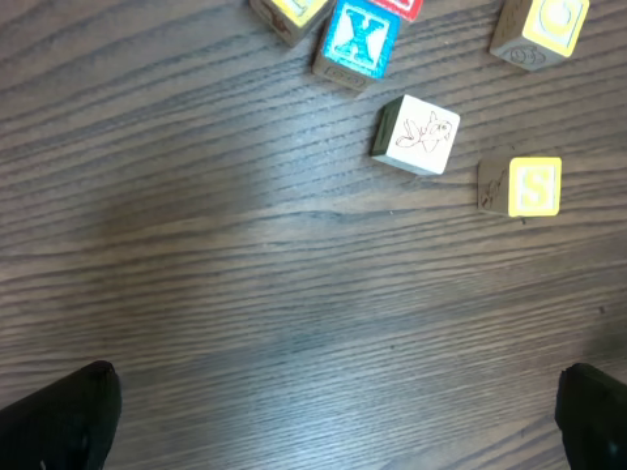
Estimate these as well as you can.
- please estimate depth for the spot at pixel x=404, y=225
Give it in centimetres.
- 23.6 centimetres
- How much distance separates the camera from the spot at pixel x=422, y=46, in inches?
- 8.8 inches
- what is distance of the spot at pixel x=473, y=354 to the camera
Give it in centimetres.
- 25.4 centimetres
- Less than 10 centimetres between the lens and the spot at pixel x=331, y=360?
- nope
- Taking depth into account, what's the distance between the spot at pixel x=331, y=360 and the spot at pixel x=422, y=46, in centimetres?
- 18.0 centimetres
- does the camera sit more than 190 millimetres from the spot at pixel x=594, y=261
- yep
